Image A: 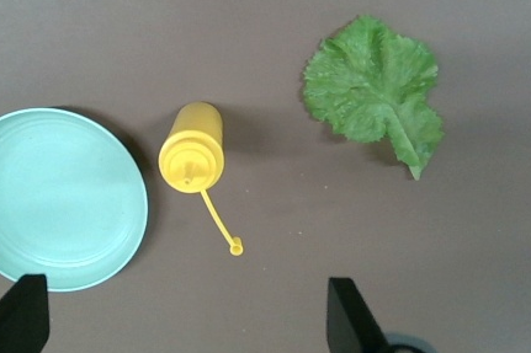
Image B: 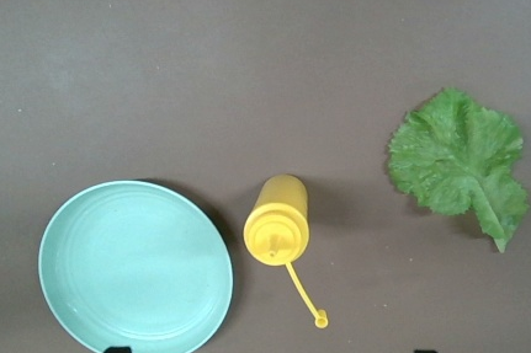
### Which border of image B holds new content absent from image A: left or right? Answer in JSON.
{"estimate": "left"}

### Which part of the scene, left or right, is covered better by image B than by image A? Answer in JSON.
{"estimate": "left"}

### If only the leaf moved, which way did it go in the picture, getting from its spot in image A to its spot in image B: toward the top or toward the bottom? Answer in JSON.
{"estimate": "toward the bottom"}

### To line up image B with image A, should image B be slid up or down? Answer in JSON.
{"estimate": "up"}

